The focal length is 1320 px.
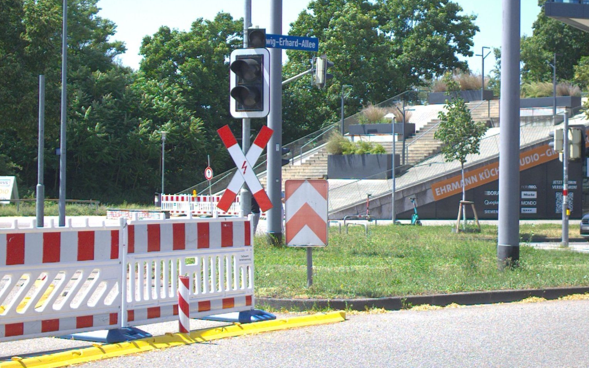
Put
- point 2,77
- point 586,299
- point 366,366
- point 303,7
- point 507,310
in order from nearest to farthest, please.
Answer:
point 366,366, point 507,310, point 586,299, point 303,7, point 2,77

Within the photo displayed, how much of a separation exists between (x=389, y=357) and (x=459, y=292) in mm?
4687

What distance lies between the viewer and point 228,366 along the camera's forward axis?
10.6 m

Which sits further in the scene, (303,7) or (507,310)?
(303,7)

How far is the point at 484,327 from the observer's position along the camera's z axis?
13.7 metres

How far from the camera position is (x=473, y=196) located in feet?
203

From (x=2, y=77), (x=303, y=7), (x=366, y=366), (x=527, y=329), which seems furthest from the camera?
(x=2, y=77)

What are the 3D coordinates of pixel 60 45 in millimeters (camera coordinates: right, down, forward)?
(-8428, -4975, 47731)

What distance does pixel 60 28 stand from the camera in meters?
48.7

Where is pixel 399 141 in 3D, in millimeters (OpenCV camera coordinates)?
(5752, -2290, 71996)

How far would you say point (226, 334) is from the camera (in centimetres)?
1197

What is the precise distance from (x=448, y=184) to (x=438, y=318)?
159 feet

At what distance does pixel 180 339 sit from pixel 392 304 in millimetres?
3949

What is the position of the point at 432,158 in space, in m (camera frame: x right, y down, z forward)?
(7.00, -1.29, 66.78)

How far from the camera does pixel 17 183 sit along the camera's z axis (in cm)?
7253

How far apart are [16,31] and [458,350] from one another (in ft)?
123

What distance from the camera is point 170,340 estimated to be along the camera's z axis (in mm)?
11350

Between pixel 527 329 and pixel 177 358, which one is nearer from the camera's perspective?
pixel 177 358

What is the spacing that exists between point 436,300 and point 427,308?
0.22 m

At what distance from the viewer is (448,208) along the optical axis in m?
61.5

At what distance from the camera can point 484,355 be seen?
11695 millimetres

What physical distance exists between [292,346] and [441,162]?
2152 inches
